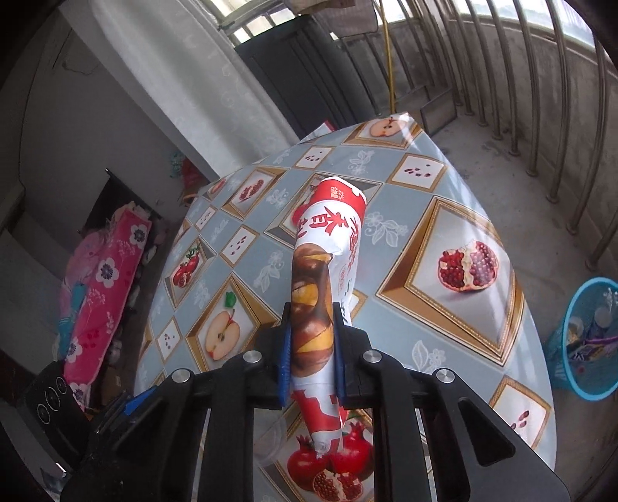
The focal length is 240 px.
### What's the range from the camera to the point at 429,367 in inches?
6.7 inches

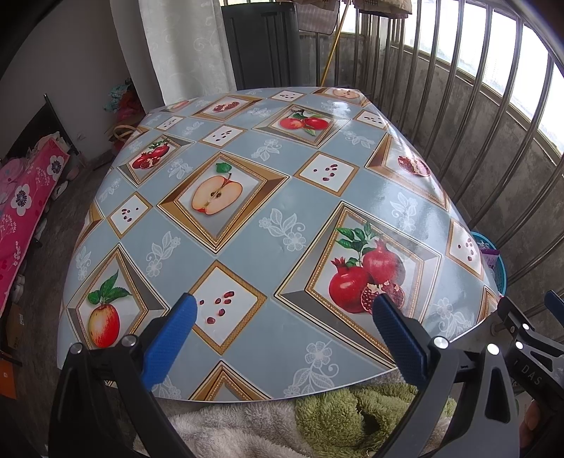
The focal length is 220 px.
### What's the range from the camera to the point at 429,108 in inches?
30.8 inches

